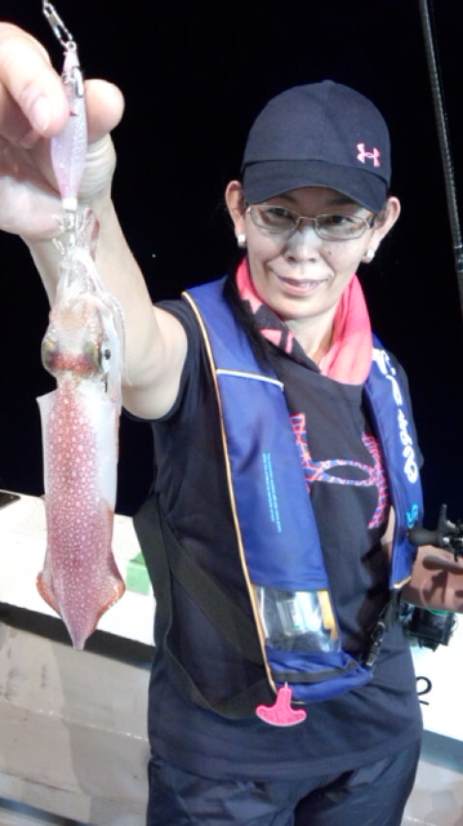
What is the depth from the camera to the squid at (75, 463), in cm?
25.5
